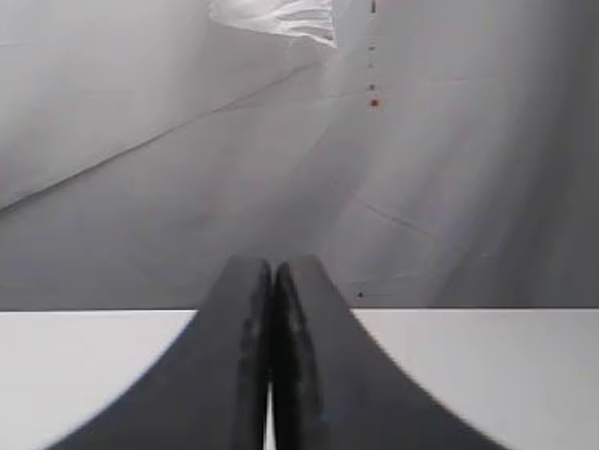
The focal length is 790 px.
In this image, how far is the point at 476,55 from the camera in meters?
0.97

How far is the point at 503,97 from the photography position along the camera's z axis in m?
0.99

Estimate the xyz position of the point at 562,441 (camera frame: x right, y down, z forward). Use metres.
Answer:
(0.173, 0.140, 0.556)

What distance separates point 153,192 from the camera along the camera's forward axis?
3.215ft

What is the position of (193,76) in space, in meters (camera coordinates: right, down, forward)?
(-0.128, -0.179, 0.939)

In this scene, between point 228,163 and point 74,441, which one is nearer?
point 74,441

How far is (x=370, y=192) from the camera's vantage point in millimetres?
1008

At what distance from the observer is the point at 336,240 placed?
1.02m

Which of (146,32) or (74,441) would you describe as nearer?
(74,441)

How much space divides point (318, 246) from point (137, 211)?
0.768ft

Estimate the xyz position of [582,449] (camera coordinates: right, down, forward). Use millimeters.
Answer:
(182, 143, 549)

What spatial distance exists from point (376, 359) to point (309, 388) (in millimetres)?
11

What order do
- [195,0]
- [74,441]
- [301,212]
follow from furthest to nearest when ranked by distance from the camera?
[301,212]
[195,0]
[74,441]

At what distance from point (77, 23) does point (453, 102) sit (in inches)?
18.39

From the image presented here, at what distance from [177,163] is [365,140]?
0.24 m

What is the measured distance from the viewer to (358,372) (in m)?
0.09

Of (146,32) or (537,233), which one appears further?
(537,233)

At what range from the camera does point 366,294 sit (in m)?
1.05

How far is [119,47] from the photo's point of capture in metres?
0.92

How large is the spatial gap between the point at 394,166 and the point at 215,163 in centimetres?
22.4

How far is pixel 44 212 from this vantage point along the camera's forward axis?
97.3 cm

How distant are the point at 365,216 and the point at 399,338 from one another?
0.35 m

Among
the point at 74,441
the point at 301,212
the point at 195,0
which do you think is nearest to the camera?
the point at 74,441
